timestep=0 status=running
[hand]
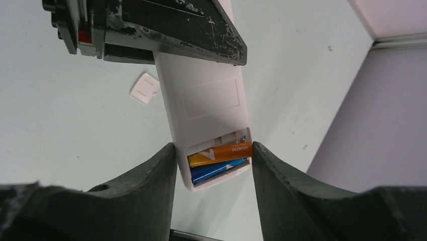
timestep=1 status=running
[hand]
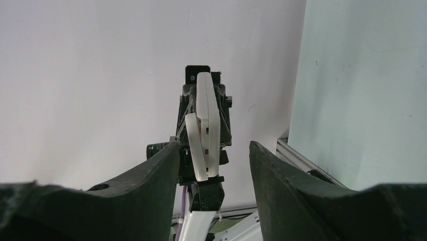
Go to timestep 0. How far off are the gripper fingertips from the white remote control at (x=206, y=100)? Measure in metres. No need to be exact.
Approx. 0.03 m
